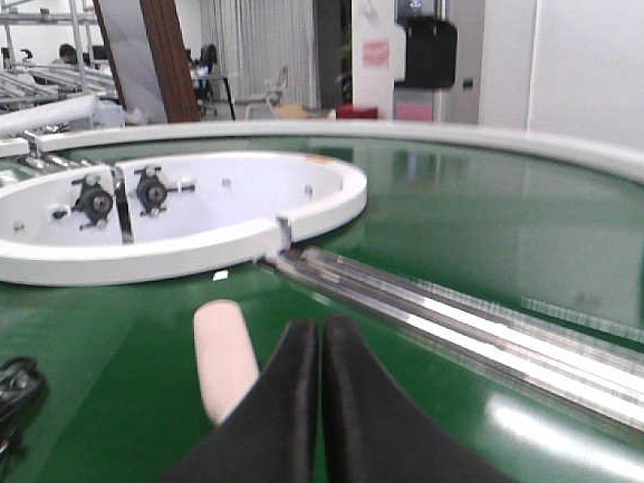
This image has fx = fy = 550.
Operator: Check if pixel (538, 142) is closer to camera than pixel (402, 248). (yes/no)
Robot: No
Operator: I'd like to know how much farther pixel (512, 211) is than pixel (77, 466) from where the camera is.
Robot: 19.2 inches
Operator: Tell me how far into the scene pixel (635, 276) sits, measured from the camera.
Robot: 24.0 inches
